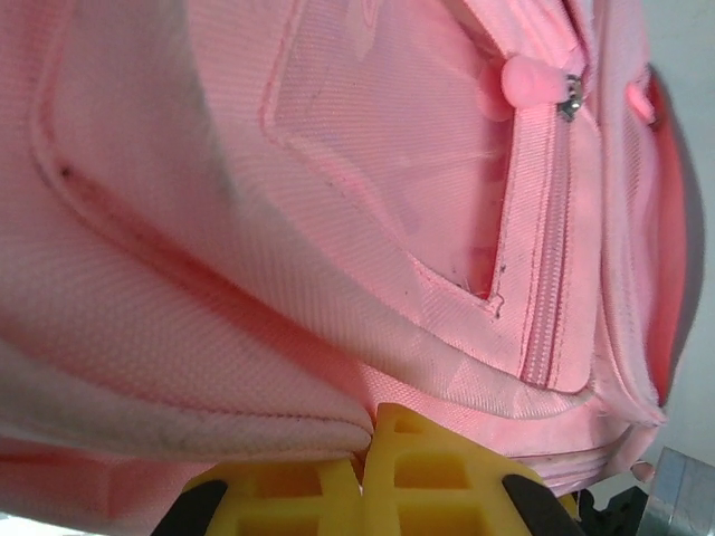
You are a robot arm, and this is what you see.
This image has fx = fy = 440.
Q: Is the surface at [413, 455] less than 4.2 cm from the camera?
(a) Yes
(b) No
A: (b) No
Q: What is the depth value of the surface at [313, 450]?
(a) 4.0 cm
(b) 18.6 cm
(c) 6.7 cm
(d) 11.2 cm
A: (c) 6.7 cm
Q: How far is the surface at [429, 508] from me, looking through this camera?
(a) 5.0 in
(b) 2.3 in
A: (b) 2.3 in
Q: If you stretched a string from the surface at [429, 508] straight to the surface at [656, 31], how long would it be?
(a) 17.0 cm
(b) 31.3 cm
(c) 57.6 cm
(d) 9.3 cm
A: (c) 57.6 cm
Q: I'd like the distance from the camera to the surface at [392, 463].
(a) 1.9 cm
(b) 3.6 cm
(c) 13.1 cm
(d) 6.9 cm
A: (d) 6.9 cm
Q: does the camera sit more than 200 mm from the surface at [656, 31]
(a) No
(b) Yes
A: (b) Yes
